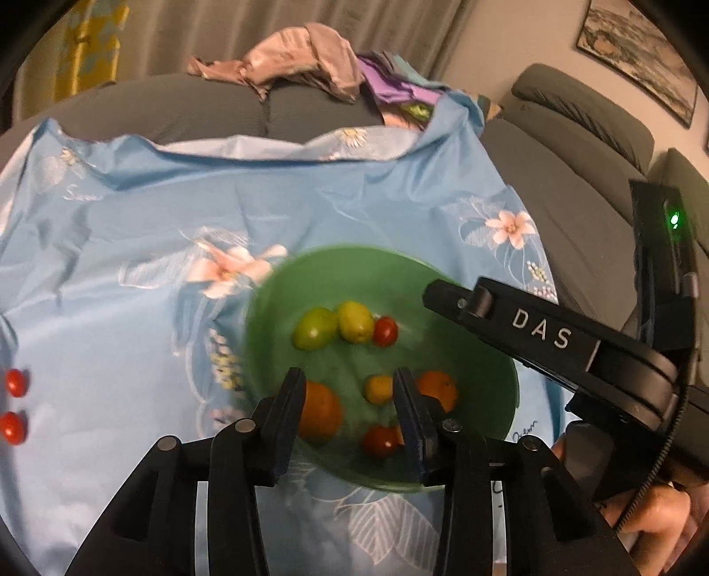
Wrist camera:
[request] From this photo, how wide is the yellow-green oval fruit located at (316,328)? Measure in mm. Roughly is fine. Use a full sentence.
[reply] The physical width of the yellow-green oval fruit located at (316,328) comes out to 34 millimetres.
[request] Quick one: depth of the orange located at (437,384)? Measure in mm. Roughly is fine. Use a full sentence.
[reply] The photo places the orange located at (437,384) at a depth of 216 millimetres.
[request] From where this photo was taken, how far away is the blue cloth located at (136,248)? Measure in mm. Roughly is fine. Use a full sentence.
[reply] Relative to the camera, the blue cloth located at (136,248) sits at a depth of 248 millimetres.
